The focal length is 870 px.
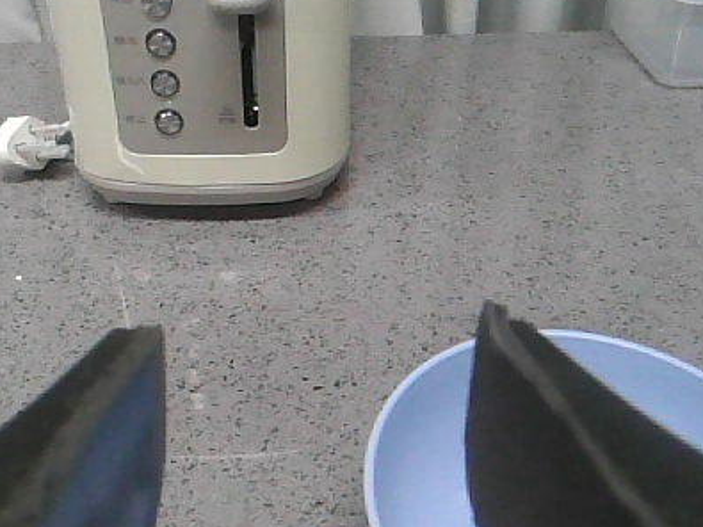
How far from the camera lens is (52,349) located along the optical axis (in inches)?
15.07

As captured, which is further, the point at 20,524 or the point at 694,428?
the point at 694,428

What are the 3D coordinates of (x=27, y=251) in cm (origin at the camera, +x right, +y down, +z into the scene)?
(-16.4, -0.6, 43.8)

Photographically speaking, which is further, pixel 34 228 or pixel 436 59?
pixel 436 59

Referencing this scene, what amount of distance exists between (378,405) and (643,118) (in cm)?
30.5

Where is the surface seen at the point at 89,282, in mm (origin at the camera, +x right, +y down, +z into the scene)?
(-126, 9, 419)

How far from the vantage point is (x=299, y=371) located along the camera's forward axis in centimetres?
37.6

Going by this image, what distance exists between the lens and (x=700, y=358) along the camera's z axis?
0.389 meters

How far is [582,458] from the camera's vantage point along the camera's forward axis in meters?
0.088

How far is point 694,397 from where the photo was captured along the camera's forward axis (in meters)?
0.302

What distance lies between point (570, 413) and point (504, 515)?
0.022 meters

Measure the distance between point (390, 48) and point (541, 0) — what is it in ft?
0.422

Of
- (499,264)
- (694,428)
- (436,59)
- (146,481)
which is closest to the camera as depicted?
(146,481)

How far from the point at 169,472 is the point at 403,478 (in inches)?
3.71

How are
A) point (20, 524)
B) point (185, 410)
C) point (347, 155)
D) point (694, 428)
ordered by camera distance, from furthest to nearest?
point (347, 155) → point (185, 410) → point (694, 428) → point (20, 524)

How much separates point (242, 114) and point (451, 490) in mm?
203

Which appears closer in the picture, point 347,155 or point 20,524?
point 20,524

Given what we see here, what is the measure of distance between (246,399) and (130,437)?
26.5cm

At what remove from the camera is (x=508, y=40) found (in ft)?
2.171

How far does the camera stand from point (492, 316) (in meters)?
0.118

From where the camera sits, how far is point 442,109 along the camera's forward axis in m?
0.567

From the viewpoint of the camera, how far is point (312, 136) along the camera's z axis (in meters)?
0.436

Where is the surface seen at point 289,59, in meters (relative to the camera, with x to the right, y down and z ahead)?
(-0.029, -0.096, 0.404)
